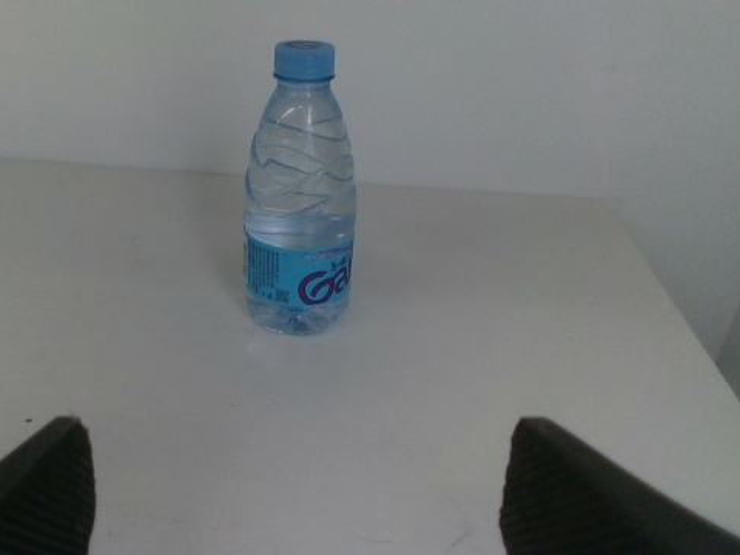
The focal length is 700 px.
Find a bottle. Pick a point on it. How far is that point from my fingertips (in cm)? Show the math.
Where the fingertips would meet: at (305, 462), depth ≈ 11.9 cm
Bottle: at (299, 215), depth ≈ 38.2 cm
Forward = object depth - fingertip depth = 38.2 - 11.9 = 26.3 cm
Right of the fingertips ≈ 1.1 cm
Down from the fingertips ≈ -6.5 cm
Total distance = √(forward² + right² + down²) = √(26.3² + 1.1² + (-6.5)²) = 27.1 cm
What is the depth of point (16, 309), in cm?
44.5
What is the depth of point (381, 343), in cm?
42.2
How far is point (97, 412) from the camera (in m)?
0.363
